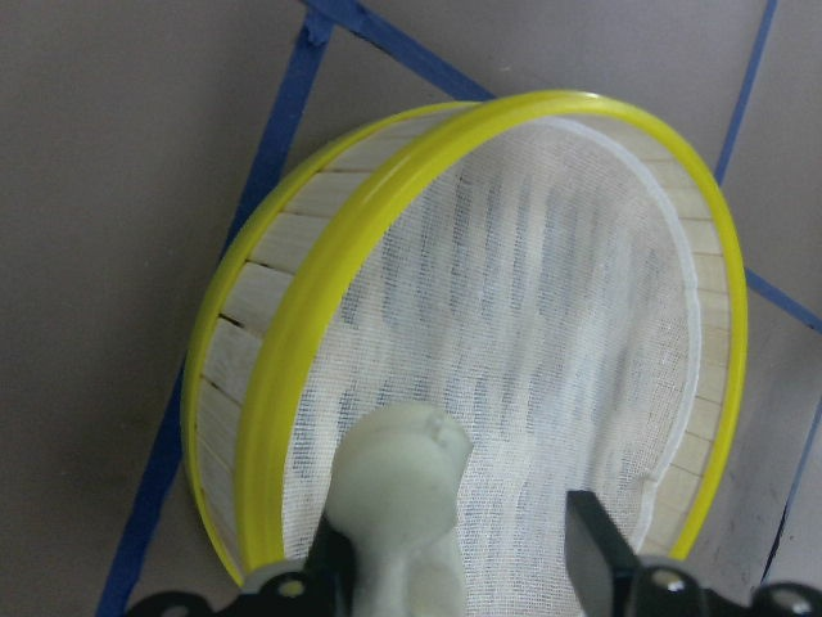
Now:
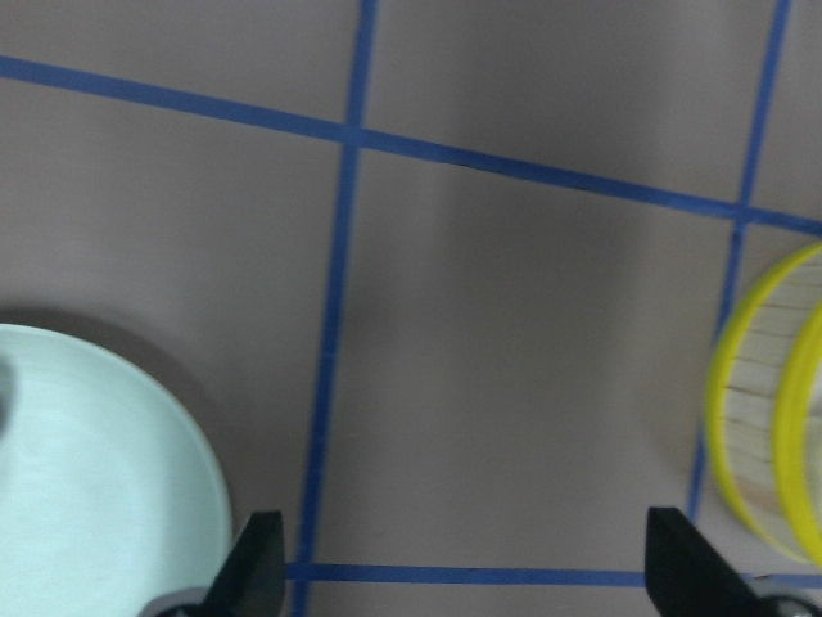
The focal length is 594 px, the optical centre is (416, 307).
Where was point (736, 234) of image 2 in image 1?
[308, 35]
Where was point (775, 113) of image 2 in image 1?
out of view
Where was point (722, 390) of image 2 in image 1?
[216, 320]
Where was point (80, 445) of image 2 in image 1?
out of view
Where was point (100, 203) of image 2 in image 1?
out of view
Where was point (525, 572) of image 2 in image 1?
out of view
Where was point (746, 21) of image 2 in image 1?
out of view
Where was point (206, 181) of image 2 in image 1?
out of view
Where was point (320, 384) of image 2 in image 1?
out of view
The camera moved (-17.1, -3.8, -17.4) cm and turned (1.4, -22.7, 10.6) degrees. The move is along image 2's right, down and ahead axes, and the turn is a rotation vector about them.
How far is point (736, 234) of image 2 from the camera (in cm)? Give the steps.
In image 1: (308, 35)
Lens distortion: small
Without the rotation = (308, 35) rotated by (-1.4, 22.7, -10.6) degrees = (498, 57)
Disparity in x = 498 - 736 = -238 px
Pixels from centre = 498 - 416 = 82 px
Depth = (focal length × move right - pixels from centre × move ahead) / disparity = (594 × (-17.1) - 82 × (-17.4)) / (-238) = (-10157.4 - (-1426.8)) / (-238) = -8730.6 / (-238) = 36.7 cm
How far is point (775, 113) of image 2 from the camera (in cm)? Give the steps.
In image 1: out of view, so can't triangulate
Depth ≈ 36.9 cm
